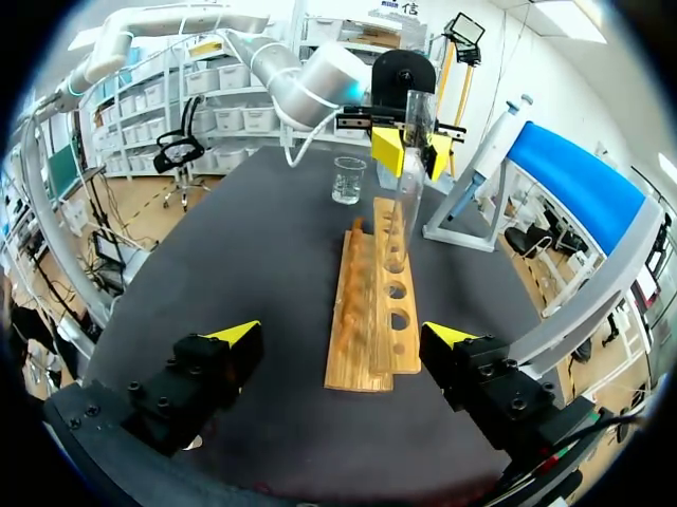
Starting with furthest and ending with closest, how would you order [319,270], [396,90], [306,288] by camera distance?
[319,270], [306,288], [396,90]

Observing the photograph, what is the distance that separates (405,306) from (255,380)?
166mm

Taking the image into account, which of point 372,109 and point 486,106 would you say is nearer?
point 372,109

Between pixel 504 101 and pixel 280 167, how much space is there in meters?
2.615

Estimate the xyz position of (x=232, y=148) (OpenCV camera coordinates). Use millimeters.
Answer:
(-1094, -972, 1862)

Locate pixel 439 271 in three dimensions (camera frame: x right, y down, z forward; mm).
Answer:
(156, 41, 337)

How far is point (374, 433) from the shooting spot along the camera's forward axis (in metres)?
0.157

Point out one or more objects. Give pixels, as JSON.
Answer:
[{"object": "glass beaker", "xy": [349, 180]}]

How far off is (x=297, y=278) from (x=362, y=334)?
0.118 metres

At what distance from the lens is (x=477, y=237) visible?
432 millimetres

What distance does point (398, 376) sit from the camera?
207 mm

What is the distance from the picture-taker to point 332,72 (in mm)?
271

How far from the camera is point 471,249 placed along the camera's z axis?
0.394 metres

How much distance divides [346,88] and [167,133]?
214.9 cm

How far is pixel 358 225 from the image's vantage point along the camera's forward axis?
29.1cm

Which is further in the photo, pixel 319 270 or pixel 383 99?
pixel 319 270

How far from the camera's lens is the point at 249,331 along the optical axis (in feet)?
0.314

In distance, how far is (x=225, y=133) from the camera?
5.517ft
